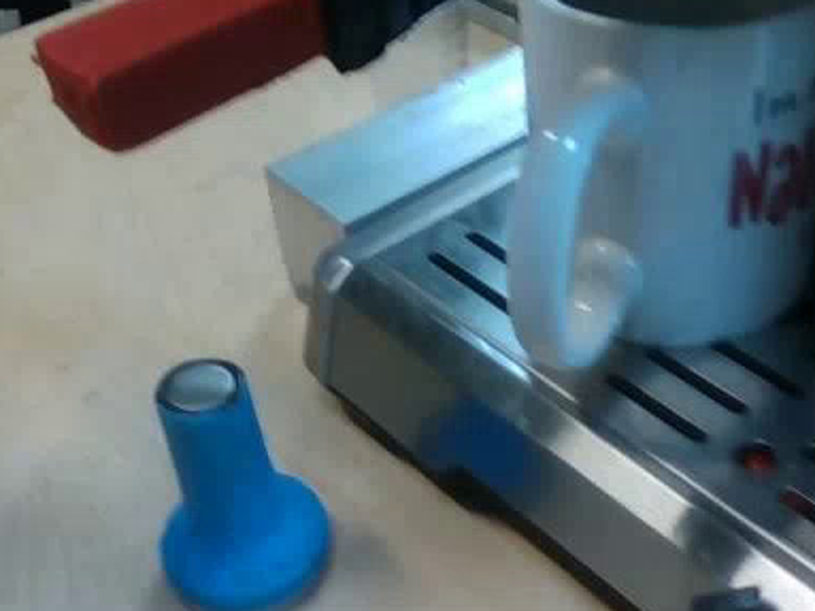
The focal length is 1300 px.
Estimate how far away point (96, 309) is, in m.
0.495
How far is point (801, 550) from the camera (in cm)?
30.7
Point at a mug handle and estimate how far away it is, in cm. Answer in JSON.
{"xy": [592, 277], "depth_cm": 34.7}
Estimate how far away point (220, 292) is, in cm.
49.6
